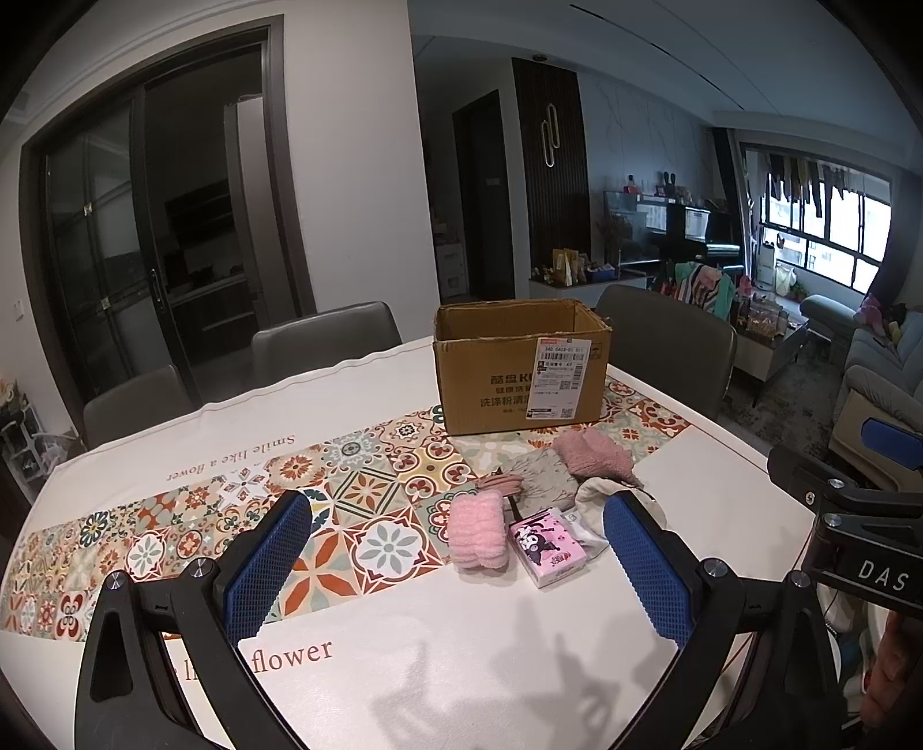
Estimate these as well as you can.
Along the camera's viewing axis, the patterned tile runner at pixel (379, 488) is 42.9 centimetres out.
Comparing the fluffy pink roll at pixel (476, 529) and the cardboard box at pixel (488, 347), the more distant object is the cardboard box.
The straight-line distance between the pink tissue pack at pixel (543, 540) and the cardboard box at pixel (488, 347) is 23.3 centimetres.
